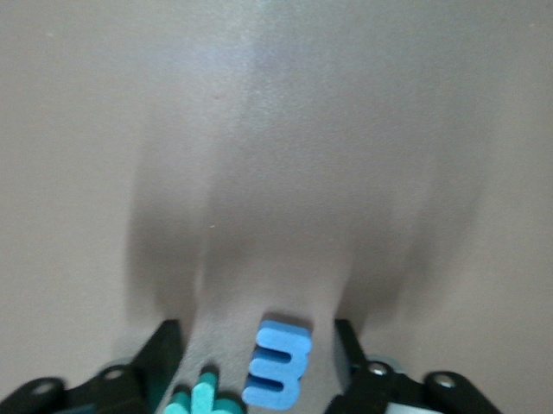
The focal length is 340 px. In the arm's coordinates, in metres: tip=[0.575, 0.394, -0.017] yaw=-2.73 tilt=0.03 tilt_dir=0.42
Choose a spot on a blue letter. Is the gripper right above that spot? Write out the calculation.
Blue letter: pixel (278, 364)
Spot straight below the gripper: (256, 329)
Error right in the image ≈ 0.011 m
Error up in the image ≈ -0.007 m
Image right, in the arm's axes = (cos(yaw), sin(yaw)) = (cos(-2.73), sin(-2.73)) = (-0.916, -0.400)
Image up, in the arm's axes = (-sin(yaw), cos(yaw)) = (0.400, -0.916)
Move = error right · image right + error up · image up = 0.011 · (-0.916, -0.400) + (-0.007) · (0.400, -0.916) = (-0.013, 0.002) m
Target = tip + move = (0.575, 0.394) + (-0.013, 0.002) = (0.562, 0.396) m
Length of the move = √((-0.013)² + 0.002²) = 0.013 m
Lined up (within 0.02 m)? 0.013 < 0.02, so yes
